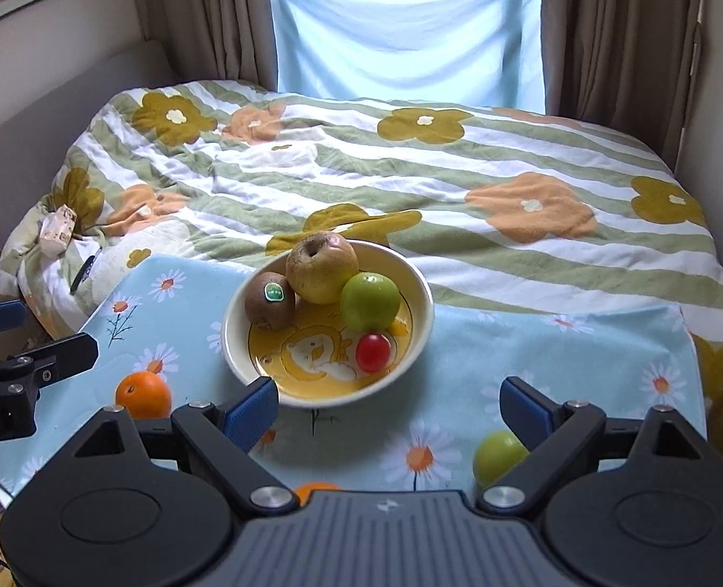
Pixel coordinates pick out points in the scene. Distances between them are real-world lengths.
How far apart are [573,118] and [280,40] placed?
1.248 metres

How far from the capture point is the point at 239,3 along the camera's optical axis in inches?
47.65

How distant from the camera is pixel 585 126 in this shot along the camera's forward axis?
1050 millimetres

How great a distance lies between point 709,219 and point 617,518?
4.120 feet

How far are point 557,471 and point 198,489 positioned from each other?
0.210 feet

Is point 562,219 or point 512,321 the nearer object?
point 512,321

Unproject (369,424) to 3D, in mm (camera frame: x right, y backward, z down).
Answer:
(6, -314, 107)

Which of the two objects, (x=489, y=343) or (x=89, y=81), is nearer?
(x=489, y=343)

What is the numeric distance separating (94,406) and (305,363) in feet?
0.815

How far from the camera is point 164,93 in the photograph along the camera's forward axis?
119.1 cm

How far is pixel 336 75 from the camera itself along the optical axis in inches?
58.65

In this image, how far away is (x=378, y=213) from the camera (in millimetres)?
827

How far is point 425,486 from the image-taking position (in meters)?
0.272

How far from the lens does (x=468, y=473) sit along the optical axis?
0.273 metres

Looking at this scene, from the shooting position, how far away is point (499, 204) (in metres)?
0.786

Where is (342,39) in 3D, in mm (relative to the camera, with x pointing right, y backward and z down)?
(-91, -1370, -1028)

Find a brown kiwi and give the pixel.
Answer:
(269, 301)

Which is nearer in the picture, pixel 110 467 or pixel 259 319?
pixel 110 467
